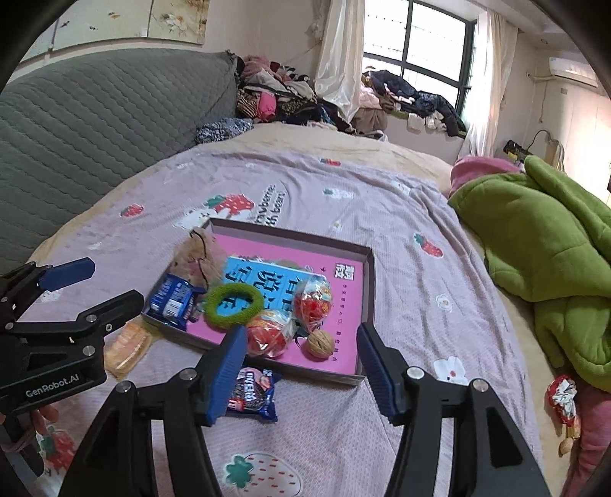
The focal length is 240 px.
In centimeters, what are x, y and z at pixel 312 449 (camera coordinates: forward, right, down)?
(18.8, 0.9, 18.8)

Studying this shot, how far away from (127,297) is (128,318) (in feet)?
0.04

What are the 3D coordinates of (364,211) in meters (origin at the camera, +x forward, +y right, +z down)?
(0.516, 0.139, -0.127)

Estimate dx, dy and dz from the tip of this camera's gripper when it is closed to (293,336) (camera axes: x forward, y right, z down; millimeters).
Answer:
(135, -13, 43)

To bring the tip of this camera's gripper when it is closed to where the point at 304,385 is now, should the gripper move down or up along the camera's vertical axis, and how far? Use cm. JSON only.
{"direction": "down", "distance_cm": 10.0}

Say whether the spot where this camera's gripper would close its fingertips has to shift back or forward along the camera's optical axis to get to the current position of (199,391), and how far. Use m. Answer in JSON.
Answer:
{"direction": "back", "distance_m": 0.060}

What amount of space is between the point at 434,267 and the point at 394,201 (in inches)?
9.53

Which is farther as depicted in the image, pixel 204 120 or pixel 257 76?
pixel 257 76

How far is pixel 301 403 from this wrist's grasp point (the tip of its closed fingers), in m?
0.15

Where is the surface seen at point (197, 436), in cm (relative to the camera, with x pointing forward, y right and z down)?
(4.9, -3.0, 4.8)

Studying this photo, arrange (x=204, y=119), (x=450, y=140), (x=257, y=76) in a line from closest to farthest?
(x=204, y=119)
(x=257, y=76)
(x=450, y=140)

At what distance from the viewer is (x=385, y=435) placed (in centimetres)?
19.8

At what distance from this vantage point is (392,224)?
49.0 cm

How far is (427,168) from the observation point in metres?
0.96

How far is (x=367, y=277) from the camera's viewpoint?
359 millimetres

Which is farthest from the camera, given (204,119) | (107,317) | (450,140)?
(450,140)

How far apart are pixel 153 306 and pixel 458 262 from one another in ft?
1.83

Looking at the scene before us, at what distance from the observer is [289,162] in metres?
0.70

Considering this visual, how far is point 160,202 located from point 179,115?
2.330 feet

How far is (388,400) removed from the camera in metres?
0.07

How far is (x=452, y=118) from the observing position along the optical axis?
1.82 metres

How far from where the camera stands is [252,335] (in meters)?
0.23

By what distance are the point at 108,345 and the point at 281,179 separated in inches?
21.99

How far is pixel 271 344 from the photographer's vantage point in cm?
23.0

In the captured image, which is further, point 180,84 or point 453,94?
point 453,94

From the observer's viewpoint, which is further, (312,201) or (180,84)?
(180,84)

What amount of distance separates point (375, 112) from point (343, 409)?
2581 millimetres
